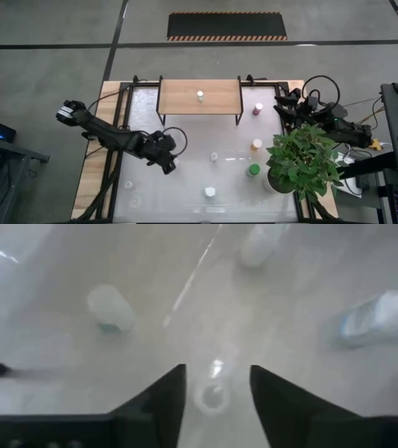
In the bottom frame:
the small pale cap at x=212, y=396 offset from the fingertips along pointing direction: 0.099 m.
